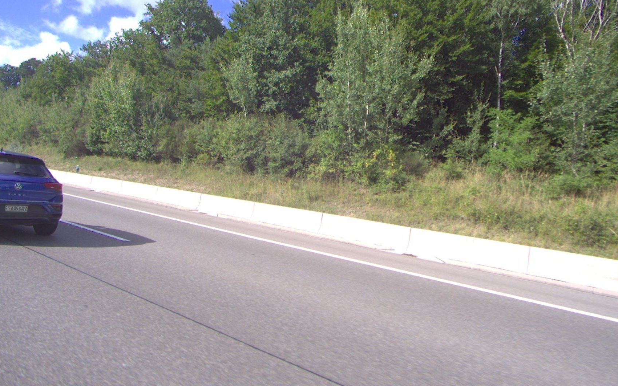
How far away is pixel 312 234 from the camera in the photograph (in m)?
13.3

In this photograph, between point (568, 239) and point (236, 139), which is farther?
point (236, 139)

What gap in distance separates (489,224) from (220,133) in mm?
18080

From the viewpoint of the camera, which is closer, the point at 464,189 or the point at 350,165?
the point at 464,189

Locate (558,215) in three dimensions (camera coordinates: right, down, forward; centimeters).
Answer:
(972, 84, 1377)

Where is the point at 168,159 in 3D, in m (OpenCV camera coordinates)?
(-10.89, -2.49, 28.07)

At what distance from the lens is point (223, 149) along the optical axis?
84.9ft

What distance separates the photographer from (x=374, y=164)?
18.9 m

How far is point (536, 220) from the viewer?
13.8 metres

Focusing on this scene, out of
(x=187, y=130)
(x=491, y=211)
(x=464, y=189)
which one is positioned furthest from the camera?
(x=187, y=130)

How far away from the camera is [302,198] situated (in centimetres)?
1981

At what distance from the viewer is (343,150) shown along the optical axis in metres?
20.4

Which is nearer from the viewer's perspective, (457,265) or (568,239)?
(457,265)

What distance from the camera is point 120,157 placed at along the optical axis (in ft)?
109

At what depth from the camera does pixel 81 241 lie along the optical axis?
6585 millimetres

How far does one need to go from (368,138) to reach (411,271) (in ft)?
36.4

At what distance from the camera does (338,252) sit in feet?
33.0

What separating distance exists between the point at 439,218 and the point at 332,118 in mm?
7804

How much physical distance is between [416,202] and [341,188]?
4.43 metres

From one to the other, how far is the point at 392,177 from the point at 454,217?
12.5ft

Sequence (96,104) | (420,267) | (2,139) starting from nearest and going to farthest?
(420,267) → (96,104) → (2,139)

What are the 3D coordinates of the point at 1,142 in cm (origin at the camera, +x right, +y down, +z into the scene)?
(-4142, -655, 4926)

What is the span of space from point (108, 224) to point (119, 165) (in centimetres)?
2479
